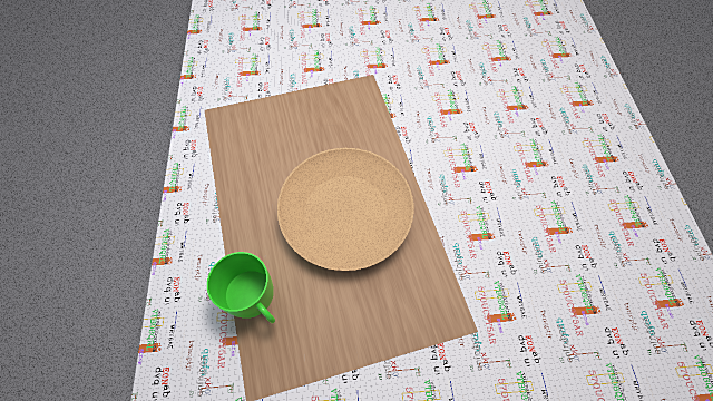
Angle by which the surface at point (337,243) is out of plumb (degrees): 89°
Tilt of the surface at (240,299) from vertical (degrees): 90°
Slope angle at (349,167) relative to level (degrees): 31°
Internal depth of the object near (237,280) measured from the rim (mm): 83 millimeters
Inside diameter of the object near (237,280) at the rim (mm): 94 millimeters
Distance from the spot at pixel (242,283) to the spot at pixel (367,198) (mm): 290 millimeters
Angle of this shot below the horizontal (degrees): 63°
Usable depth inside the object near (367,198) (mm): 32 millimeters
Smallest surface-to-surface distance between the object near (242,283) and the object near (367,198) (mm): 59 millimeters
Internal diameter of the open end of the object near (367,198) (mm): 256 millimeters
